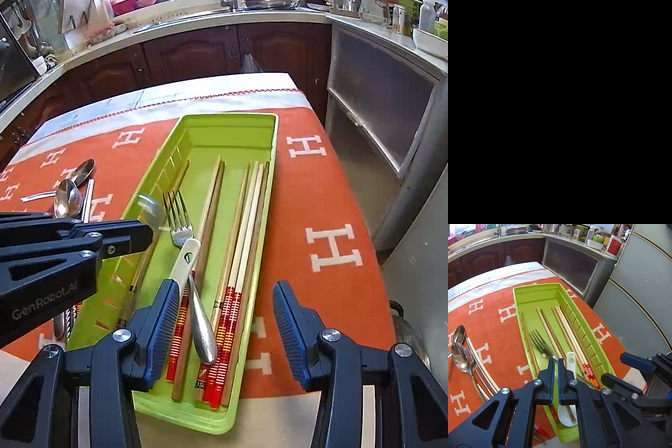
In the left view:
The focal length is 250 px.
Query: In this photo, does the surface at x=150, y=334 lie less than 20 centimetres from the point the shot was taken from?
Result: yep
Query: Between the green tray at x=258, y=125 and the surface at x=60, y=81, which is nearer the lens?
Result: the green tray at x=258, y=125
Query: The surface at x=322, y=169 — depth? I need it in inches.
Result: roughly 10.5 inches
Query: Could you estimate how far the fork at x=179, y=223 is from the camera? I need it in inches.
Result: roughly 9.2 inches
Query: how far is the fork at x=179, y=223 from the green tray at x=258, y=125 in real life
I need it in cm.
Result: roughly 14.8 centimetres
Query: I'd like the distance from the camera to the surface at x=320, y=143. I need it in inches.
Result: roughly 11.7 inches
